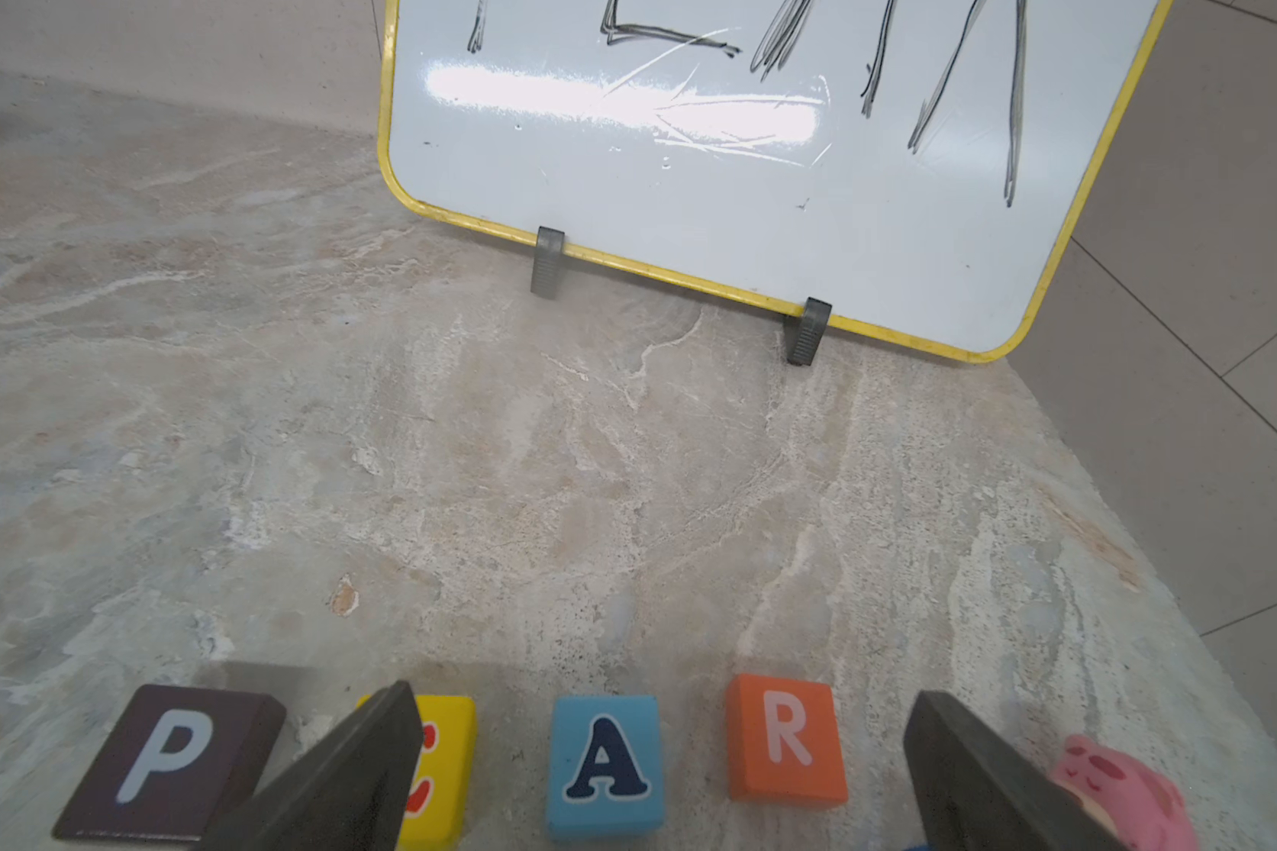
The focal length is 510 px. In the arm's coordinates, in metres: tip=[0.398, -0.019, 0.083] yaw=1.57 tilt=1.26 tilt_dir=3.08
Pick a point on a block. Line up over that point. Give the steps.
Block: pixel (604, 765)
Where the gripper would land: (625, 789)
Offset right in the picture ≈ -0.006 m
Offset up in the picture ≈ 0.005 m
Picture right, in the arm's axes = (cos(yaw), sin(yaw)) = (cos(1.57), sin(1.57)) = (0.001, 1.000)
Picture up, in the arm's axes = (-sin(yaw), cos(yaw)) = (-1.000, 0.001)
Move = offset right * picture right + offset up * picture up = -0.006 * (0.001, 1.000) + 0.005 * (-1.000, 0.001) = (-0.005, -0.006) m
New position = tip + move = (0.398, -0.019) + (-0.005, -0.006) = (0.393, -0.025) m
Distance to move = sqrt((-0.005)^2 + (-0.006)^2) = 0.008 m
Lined up already (within 0.02 m)? 0.008 < 0.02, so yes
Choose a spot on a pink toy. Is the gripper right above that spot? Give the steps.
Pink toy: pixel (1122, 792)
Where the gripper would land: (625, 789)
Offset right in the picture ≈ 0.137 m
Offset up in the picture ≈ 0.003 m
Picture right, in the arm's axes = (cos(yaw), sin(yaw)) = (cos(1.57), sin(1.57)) = (0.001, 1.000)
Picture up, in the arm's axes = (-sin(yaw), cos(yaw)) = (-1.000, 0.001)
Move = offset right * picture right + offset up * picture up = 0.137 * (0.001, 1.000) + 0.003 * (-1.000, 0.001) = (-0.003, 0.137) m
New position = tip + move = (0.398, -0.019) + (-0.003, 0.137) = (0.395, 0.118) m
Distance to move = sqrt((-0.003)^2 + 0.137^2) = 0.137 m
Lined up (within 0.02 m)? 0.137 >= 0.02, so no
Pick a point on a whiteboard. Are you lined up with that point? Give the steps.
Whiteboard: pixel (743, 133)
Where the gripper would land: (625, 789)
Offset right in the picture ≈ 0.035 m
Offset up in the picture ≈ 0.243 m
Picture right, in the arm's axes = (cos(yaw), sin(yaw)) = (cos(1.57), sin(1.57)) = (0.001, 1.000)
Picture up, in the arm's axes = (-sin(yaw), cos(yaw)) = (-1.000, 0.001)
Move = offset right * picture right + offset up * picture up = 0.035 * (0.001, 1.000) + 0.243 * (-1.000, 0.001) = (-0.243, 0.035) m
New position = tip + move = (0.398, -0.019) + (-0.243, 0.035) = (0.155, 0.016) m
Distance to move = sqrt((-0.243)^2 + 0.035^2) = 0.246 m
Lined up (within 0.02 m)? 0.246 >= 0.02, so no
